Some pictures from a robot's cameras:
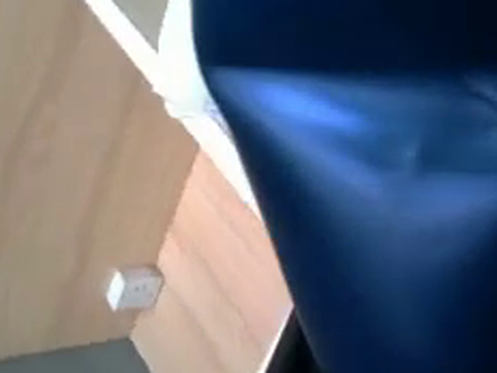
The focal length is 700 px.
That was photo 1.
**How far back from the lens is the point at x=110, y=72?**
1177 mm.

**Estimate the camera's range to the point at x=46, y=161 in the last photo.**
1232 mm.

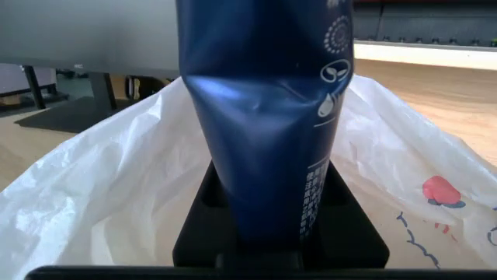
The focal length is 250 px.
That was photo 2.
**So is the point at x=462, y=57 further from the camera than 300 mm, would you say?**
No.

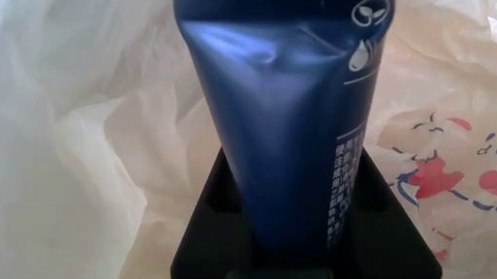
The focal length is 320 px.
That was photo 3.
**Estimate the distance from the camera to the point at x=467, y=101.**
187 mm.

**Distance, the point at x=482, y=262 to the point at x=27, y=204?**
281 mm.

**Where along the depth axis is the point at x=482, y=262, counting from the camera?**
164 mm.

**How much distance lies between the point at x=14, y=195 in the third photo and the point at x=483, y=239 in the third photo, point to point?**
293 mm.

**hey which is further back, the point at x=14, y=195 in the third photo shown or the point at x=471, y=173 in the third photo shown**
The point at x=14, y=195 in the third photo shown.

